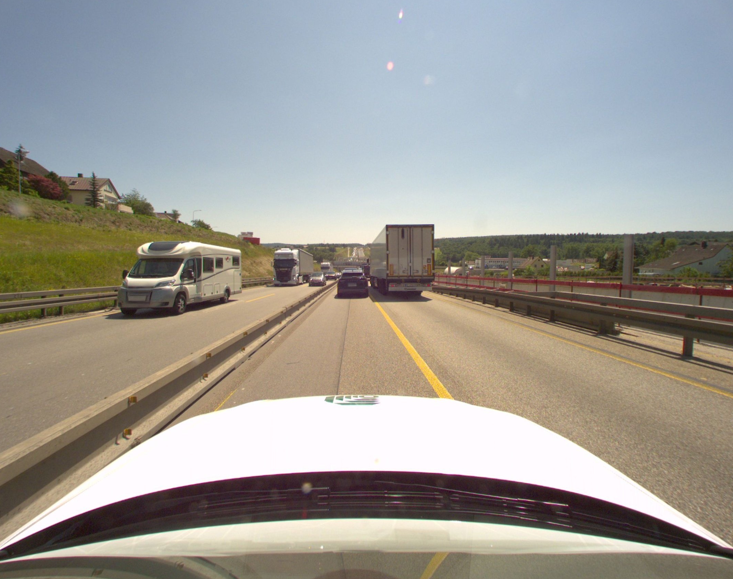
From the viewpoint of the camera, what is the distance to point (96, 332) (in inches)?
322

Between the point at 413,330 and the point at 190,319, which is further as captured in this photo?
the point at 190,319

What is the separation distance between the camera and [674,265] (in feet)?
232

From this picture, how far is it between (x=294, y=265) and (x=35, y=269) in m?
21.5

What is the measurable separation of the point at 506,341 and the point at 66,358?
845cm

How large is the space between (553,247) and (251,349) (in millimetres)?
17912

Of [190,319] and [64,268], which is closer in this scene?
[190,319]

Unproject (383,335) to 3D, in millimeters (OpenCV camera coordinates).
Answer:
(387, 1047, 7814)

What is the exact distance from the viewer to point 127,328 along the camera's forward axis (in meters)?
8.70

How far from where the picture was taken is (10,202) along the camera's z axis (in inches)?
1285

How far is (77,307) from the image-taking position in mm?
12191

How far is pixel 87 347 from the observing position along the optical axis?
654 centimetres

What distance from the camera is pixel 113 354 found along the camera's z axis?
595 cm

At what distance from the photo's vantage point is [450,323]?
9.65 metres

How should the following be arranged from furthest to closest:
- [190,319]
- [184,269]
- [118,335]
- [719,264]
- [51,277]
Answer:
1. [719,264]
2. [51,277]
3. [184,269]
4. [190,319]
5. [118,335]

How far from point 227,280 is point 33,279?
848 centimetres

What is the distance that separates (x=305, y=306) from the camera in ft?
43.4

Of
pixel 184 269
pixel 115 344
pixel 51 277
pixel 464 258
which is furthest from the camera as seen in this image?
pixel 464 258

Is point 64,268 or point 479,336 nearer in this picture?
point 479,336

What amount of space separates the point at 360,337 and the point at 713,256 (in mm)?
90798

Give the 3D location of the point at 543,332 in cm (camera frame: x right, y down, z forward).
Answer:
(420, 99, 827)

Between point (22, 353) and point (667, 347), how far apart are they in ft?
40.2

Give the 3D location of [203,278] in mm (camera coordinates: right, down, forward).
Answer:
(-6790, -483, 13381)
